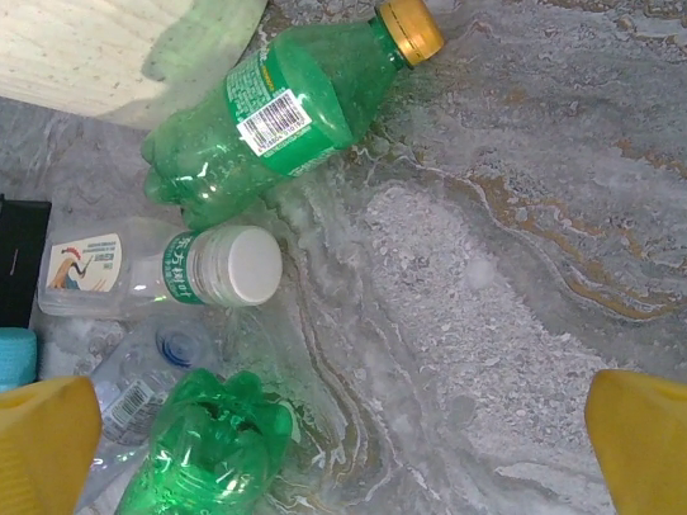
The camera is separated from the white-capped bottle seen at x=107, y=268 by 26.5 cm.
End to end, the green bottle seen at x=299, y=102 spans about 15.7 cm.
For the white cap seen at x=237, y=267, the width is 4.3 cm.
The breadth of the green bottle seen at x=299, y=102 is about 5.6 cm.
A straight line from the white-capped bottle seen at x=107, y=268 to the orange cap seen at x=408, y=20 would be 19.8 cm long.
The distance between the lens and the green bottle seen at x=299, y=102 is 21.0 cm.
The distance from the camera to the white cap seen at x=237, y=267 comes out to 23.2 cm.
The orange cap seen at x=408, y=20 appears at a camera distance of 20.5 cm.
